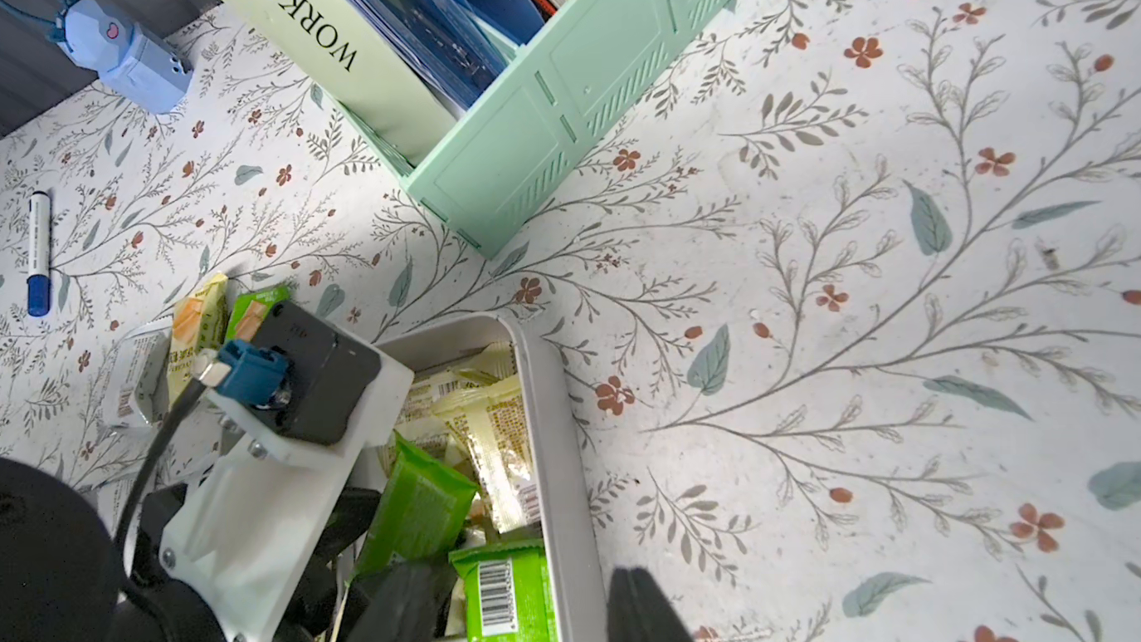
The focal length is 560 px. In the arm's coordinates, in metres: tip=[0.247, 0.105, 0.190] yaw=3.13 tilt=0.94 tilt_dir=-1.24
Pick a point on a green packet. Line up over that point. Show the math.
Green packet: pixel (512, 632)
Spot straight below the gripper: (697, 560)
Offset right in the picture ≈ -0.067 m
Offset up in the picture ≈ -0.025 m
Picture right, in the arm's axes = (cos(yaw), sin(yaw)) = (cos(3.13), sin(3.13)) = (-1.000, 0.012)
Picture up, in the arm's axes = (-sin(yaw), cos(yaw)) = (-0.012, -1.000)
Move = offset right · picture right + offset up · picture up = -0.067 · (-1.000, 0.012) + (-0.025) · (-0.012, -1.000) = (0.067, 0.024) m
New position = tip + move = (0.247, 0.105) + (0.067, 0.024) = (0.314, 0.129) m
Distance to move = √(0.067² + 0.024²) = 0.071 m
Already lined up (within 0.02 m)? 0.071 ≥ 0.02, so no
